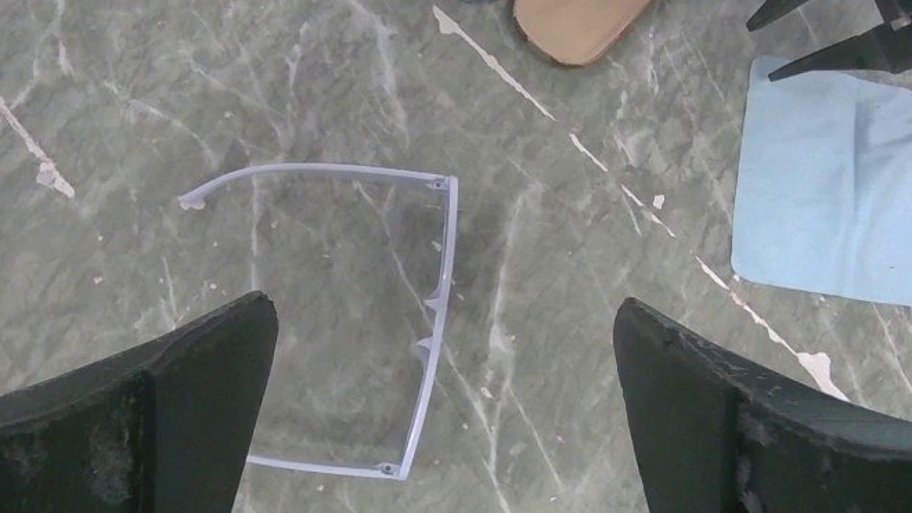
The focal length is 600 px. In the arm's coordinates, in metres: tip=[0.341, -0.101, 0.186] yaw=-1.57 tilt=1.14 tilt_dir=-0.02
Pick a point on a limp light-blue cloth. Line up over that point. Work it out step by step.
Limp light-blue cloth: pixel (844, 212)
Going straight down, the gripper lands at: (436, 345)
Error right in the image ≈ 0.236 m
Error up in the image ≈ 0.084 m
Image right, in the arm's axes = (cos(yaw), sin(yaw)) = (cos(-1.57), sin(-1.57)) = (0.001, -1.000)
Image up, in the arm's axes = (-sin(yaw), cos(yaw)) = (1.000, 0.001)
Move = error right × image right + error up × image up = 0.236 × (0.001, -1.000) + 0.084 × (1.000, 0.001) = (0.084, -0.236) m
Goal = tip + move = (0.341, -0.101) + (0.084, -0.236) = (0.425, -0.337) m
Length of the move = √(0.084² + (-0.236)²) = 0.251 m
Lined up before the move (within 0.02 m)? 0.251 ≥ 0.02, so no
